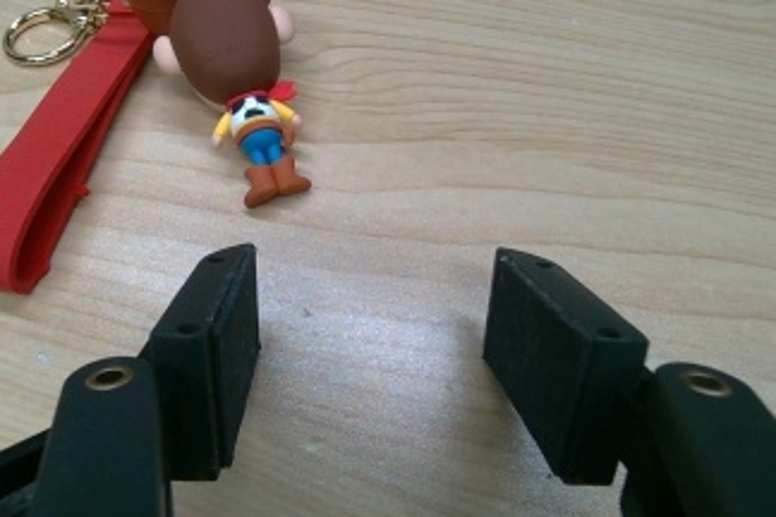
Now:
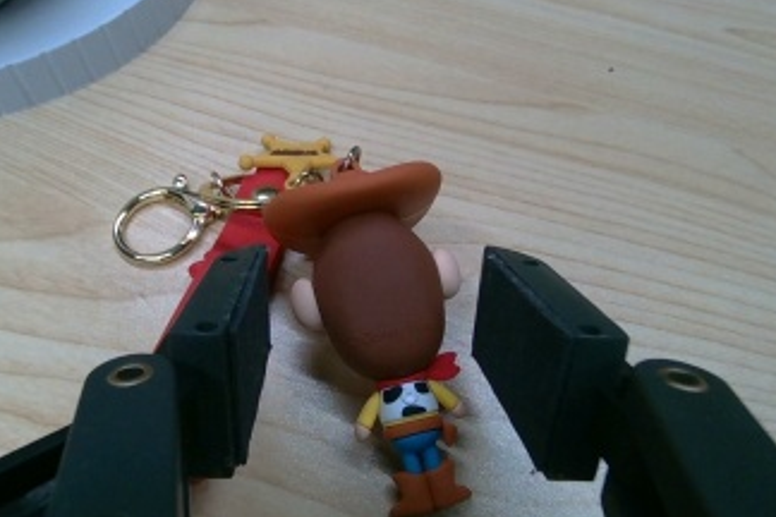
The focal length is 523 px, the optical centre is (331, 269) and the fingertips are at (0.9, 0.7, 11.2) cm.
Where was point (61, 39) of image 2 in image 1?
out of view
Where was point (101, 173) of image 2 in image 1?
out of view
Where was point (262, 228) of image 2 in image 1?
[133, 24]
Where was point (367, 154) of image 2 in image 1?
out of view
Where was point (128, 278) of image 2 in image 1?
[19, 77]
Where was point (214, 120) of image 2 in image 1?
out of view
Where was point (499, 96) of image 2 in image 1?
out of view
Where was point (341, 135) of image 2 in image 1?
out of view
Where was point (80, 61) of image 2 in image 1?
out of view
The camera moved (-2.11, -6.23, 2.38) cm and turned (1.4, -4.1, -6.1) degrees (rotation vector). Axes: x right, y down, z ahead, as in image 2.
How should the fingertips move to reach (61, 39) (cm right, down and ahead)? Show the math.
In image 1: out of view, so can't triangulate
Depth ≈ 15.9 cm
Right of the camera = (x − centre x) × depth / focal length = (61 − 331) × 15.9 / 523 = -8.2 cm
Down from the camera = (y − centre y) × depth / focal length = (39 − 269) × 15.9 / 523 = -7.0 cm
Offset = (right, down, depth) − fingertips = (-8.2, -7.0, 15.9) − (0.9, 0.7, 11.2) = (-9.1, -7.7, 4.7) cm
Would closing now pinch that exact spot? no
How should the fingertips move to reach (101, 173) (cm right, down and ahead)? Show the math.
In image 1: out of view, so can't triangulate
Depth ≈ 15.0 cm
Right of the camera = (x − centre x) × depth / focal length = (101 − 331) × 15.0 / 523 = -6.6 cm
Down from the camera = (y − centre y) × depth / focal length = (173 − 269) × 15.0 / 523 = -2.8 cm
Offset = (right, down, depth) − fingertips = (-6.6, -2.8, 15.0) − (0.9, 0.7, 11.2) = (-7.5, -3.5, 3.8) cm
Would closing now pinch that exact spot? no
